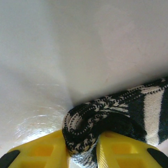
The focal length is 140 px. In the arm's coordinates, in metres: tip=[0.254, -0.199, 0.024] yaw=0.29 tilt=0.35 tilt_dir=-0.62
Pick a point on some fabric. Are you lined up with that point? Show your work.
Fabric: at (164, 109)
Where the gripper would land: (82, 134)
Error right in the picture ≈ 0.055 m
Error up in the picture ≈ 0.015 m
Picture right, in the arm's axes = (cos(yaw), sin(yaw)) = (cos(0.29), sin(0.29)) = (0.958, 0.286)
Picture up, in the arm's axes = (-sin(yaw), cos(yaw)) = (-0.286, 0.958)
Move = error right × picture right + error up × picture up = 0.055 × (0.958, 0.286) + 0.015 × (-0.286, 0.958) = (0.048, 0.030) m
New position = tip + move = (0.254, -0.199) + (0.048, 0.030) = (0.302, -0.169) m
Distance to move = √(0.048² + 0.030²) = 0.057 m
Lined up (within 0.02 m)? 0.057 ≥ 0.02, so no
